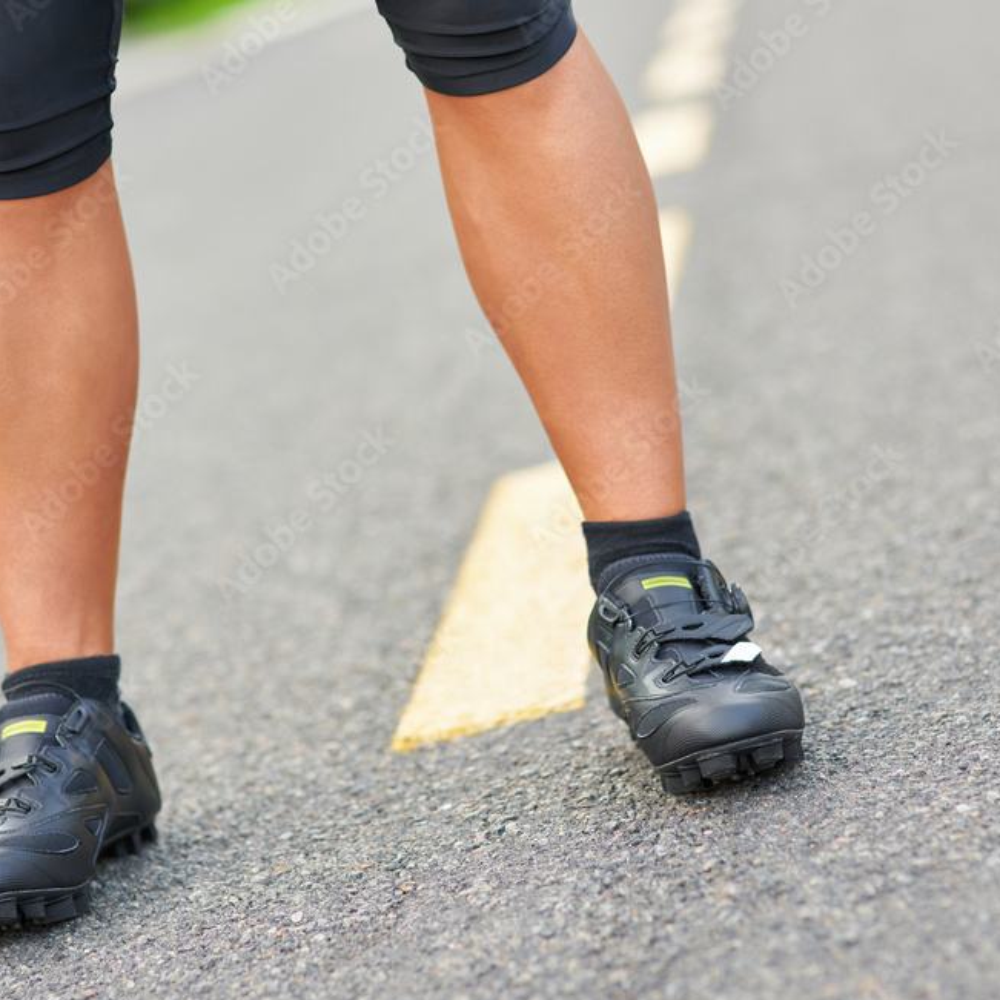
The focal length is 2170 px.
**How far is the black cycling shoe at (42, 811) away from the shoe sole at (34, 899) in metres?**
It's about 0.05 m.

